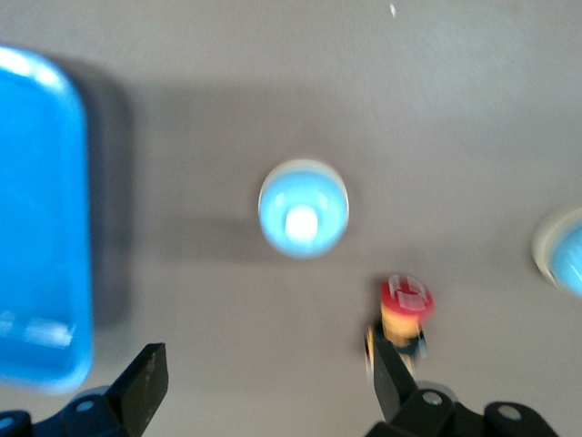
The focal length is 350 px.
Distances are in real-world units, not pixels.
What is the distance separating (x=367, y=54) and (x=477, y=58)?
0.224ft

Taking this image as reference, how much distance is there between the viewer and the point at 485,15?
20.8cm

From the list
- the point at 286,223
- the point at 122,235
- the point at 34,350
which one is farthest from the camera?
the point at 34,350

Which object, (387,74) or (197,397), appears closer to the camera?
(387,74)

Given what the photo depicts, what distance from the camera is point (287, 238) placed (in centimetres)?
22.5

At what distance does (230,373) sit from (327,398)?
0.092 meters

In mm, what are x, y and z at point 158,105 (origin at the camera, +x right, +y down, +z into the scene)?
(-92, -79, 240)

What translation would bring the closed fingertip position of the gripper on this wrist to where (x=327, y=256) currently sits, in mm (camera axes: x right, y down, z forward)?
(37, -32, 108)

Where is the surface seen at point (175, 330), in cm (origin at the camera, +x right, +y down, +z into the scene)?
(-10.4, 9.6, 30.7)

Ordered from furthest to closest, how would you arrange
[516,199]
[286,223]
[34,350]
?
[34,350] → [516,199] → [286,223]

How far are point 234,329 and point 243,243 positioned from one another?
0.082 meters

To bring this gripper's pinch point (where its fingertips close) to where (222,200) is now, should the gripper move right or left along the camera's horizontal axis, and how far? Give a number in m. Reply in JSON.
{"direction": "left", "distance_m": 0.042}

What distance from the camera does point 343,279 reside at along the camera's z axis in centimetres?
27.8

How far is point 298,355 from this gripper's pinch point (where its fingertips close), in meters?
0.156

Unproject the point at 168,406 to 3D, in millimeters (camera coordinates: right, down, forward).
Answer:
(-122, 182, 341)

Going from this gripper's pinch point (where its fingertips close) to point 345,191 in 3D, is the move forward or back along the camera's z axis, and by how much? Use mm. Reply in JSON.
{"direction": "forward", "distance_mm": 87}

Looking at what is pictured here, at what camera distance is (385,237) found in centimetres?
26.4

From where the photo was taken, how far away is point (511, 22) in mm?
209

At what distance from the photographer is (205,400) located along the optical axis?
1.096 feet

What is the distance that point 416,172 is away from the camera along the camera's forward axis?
0.245 m

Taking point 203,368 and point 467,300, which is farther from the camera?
point 203,368

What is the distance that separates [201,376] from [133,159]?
8.00 inches

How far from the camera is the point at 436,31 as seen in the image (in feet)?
0.699

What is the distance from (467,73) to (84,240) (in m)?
0.279

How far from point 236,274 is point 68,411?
0.603 ft

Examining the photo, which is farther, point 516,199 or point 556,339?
point 556,339

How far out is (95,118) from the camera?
247mm
